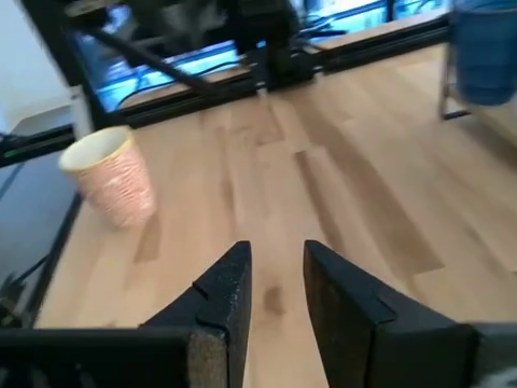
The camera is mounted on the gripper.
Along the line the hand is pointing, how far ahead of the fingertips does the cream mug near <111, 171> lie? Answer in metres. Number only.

0.275

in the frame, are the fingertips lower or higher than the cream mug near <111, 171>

lower

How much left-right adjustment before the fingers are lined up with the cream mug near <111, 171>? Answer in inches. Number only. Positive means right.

-6.3

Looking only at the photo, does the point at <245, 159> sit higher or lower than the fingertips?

higher

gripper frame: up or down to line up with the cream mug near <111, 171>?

down

